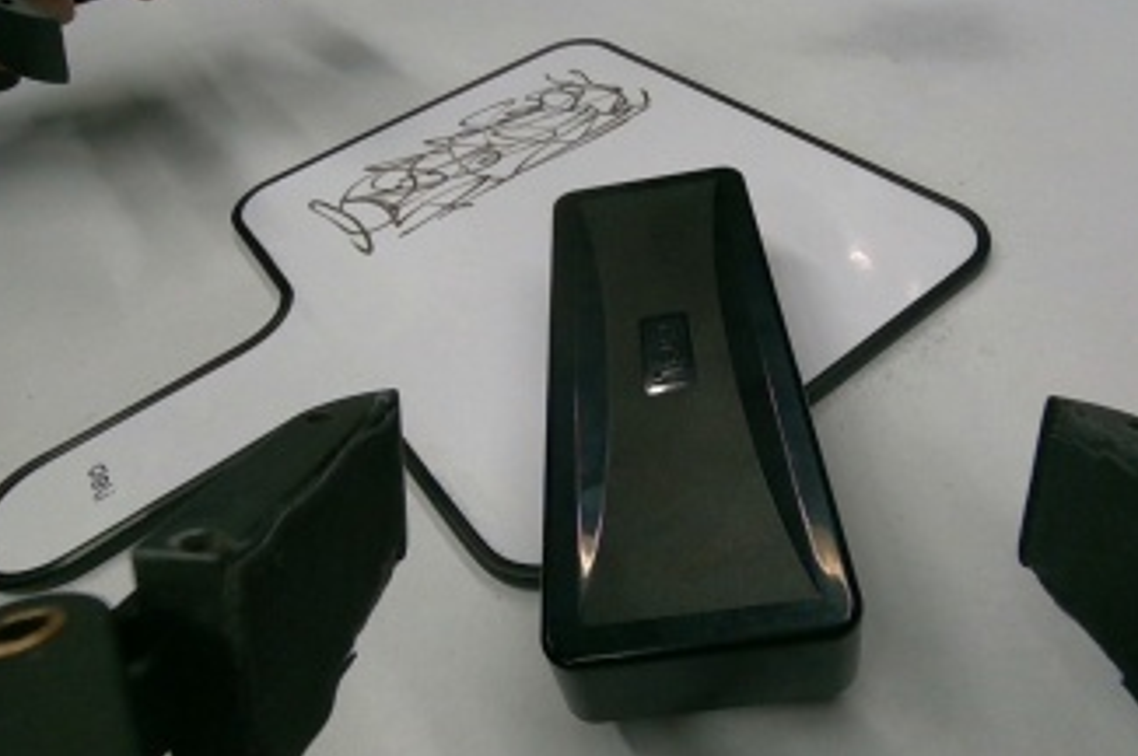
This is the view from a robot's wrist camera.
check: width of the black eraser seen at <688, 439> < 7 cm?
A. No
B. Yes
B

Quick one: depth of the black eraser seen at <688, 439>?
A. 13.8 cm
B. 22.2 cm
A

